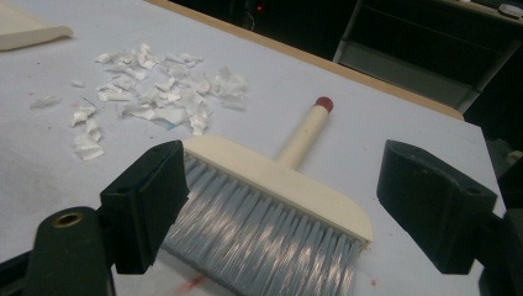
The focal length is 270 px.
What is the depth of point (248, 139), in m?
0.267
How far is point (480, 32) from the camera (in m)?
1.229
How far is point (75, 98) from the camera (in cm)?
26.4
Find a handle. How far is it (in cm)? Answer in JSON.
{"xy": [292, 153], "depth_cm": 25.4}
